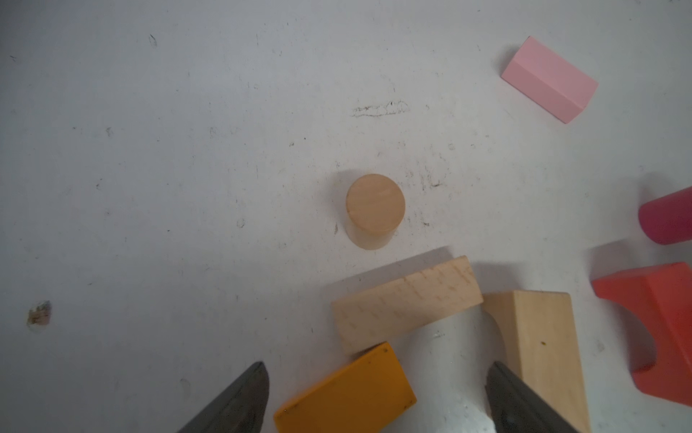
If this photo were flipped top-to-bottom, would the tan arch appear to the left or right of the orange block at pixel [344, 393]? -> right
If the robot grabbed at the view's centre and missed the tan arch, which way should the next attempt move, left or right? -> right
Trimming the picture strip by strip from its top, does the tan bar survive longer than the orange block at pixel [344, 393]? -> no
